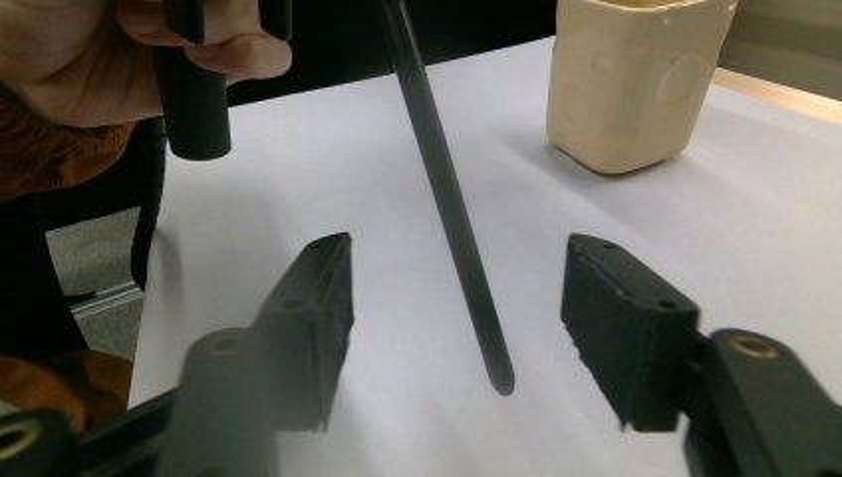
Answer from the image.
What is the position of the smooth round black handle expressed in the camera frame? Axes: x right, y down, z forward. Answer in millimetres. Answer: (-89, -56, 169)
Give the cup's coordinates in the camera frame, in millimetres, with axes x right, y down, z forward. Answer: (123, -105, 243)
